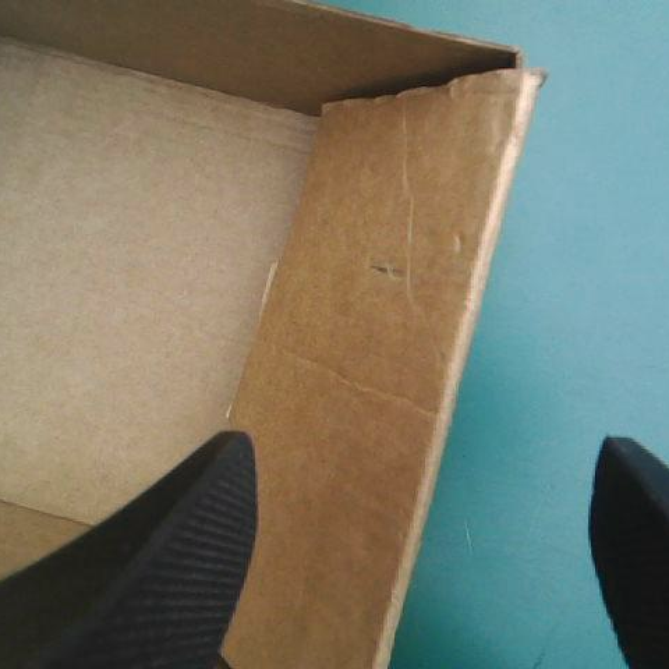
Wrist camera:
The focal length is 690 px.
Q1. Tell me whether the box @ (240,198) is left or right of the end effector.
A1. The side of the gripper that the box @ (240,198) is on is the left.

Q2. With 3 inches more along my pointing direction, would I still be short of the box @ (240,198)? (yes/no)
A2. Yes

